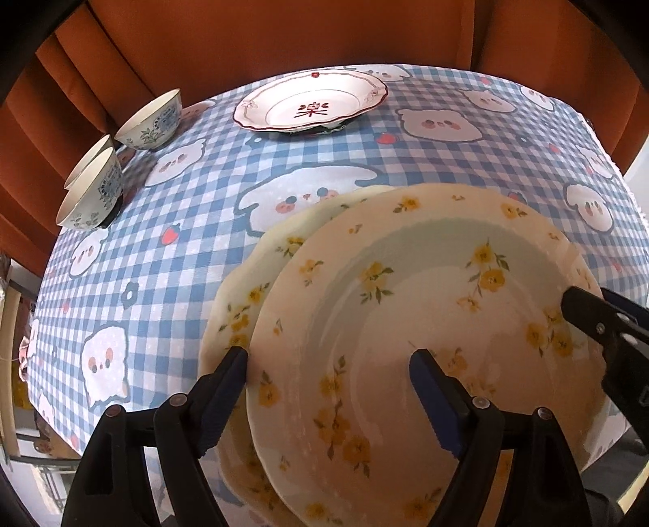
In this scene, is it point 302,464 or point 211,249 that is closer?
point 302,464

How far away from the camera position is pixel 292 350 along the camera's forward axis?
0.100m

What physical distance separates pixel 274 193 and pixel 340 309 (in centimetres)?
13.3

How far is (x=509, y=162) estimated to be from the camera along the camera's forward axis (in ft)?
0.623

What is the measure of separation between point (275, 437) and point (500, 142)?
13.37 inches

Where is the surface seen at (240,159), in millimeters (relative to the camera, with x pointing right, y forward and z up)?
(-92, 230, 132)

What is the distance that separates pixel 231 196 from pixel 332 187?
9.4 cm

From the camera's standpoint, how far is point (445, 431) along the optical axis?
0.217 feet

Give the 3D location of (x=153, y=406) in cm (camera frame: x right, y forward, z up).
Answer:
(-13.3, 14.0, -9.4)

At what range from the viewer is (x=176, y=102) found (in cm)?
23.9

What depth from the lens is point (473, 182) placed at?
0.178 metres

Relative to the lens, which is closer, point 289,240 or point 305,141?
point 289,240

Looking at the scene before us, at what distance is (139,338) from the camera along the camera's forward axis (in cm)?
16.4

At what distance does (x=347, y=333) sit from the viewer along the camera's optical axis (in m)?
0.116

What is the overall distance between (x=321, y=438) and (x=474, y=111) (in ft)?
1.276

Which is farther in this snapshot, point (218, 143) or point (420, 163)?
point (218, 143)

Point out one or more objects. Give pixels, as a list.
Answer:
- orange curtain [283,36]

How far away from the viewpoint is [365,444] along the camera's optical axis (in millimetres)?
104
